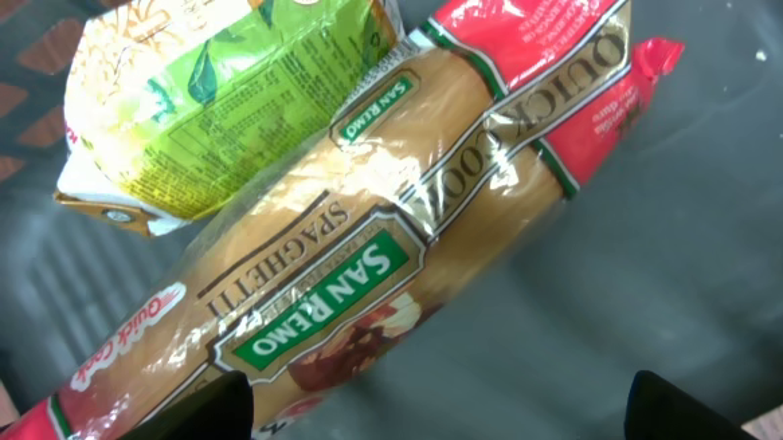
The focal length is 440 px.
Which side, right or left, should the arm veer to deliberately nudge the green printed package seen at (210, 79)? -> left
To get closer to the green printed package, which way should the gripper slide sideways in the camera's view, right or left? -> left
